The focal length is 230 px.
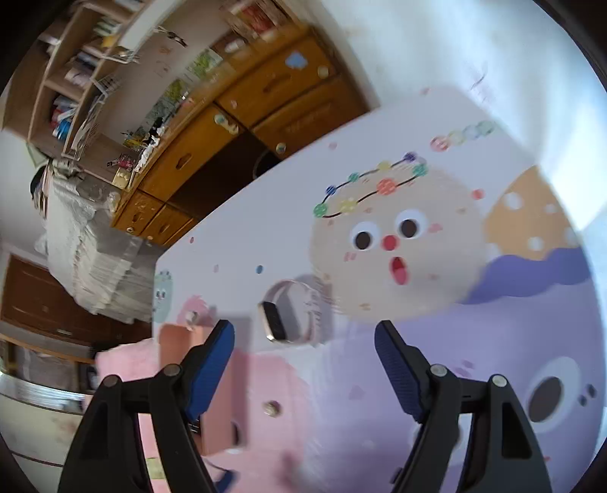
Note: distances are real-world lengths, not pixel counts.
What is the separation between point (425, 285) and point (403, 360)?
0.11 metres

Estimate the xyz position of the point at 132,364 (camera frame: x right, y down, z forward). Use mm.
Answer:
(-762, 457, 743)

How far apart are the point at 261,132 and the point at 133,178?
1.946 feet

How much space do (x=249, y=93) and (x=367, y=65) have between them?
0.41 m

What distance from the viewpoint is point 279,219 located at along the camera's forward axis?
0.916 ft

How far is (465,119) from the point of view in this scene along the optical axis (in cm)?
17.6

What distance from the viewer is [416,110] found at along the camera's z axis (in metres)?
0.21

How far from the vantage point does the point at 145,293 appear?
4.426ft

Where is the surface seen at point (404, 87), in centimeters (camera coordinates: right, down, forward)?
(14.9, -25.8, 24.9)

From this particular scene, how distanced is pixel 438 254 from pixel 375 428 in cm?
15.7

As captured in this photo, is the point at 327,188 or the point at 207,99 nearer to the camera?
the point at 327,188

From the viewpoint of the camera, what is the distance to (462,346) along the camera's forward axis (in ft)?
0.46

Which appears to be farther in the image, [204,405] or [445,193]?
[445,193]

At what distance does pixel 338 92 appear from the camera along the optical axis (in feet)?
1.81

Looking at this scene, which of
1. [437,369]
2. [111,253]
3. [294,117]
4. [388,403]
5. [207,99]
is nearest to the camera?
[437,369]

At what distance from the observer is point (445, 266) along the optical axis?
164 mm

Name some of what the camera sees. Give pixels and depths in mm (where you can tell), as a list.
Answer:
- box (178, 341): 310 mm
- ring (270, 409)
- watch (288, 319): 231 mm

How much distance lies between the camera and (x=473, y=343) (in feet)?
0.44
